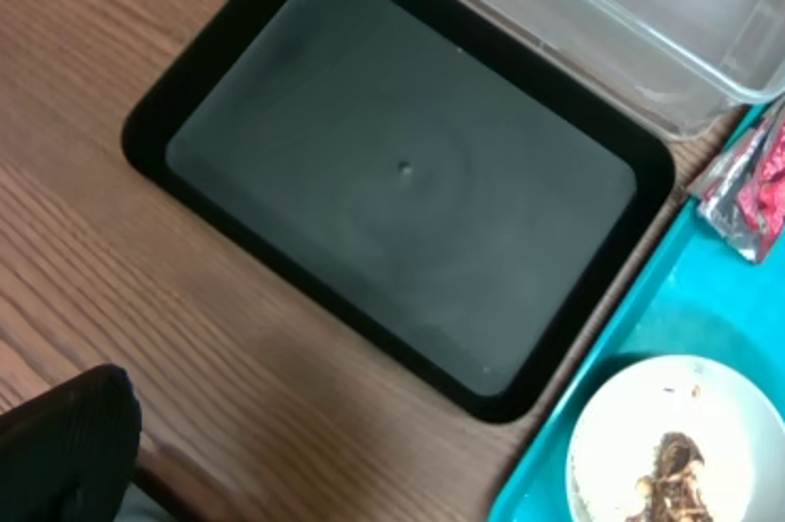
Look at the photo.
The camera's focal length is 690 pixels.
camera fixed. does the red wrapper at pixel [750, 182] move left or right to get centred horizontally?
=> left
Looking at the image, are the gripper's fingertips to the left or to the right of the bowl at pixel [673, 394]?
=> left
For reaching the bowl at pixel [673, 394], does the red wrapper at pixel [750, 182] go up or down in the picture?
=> down
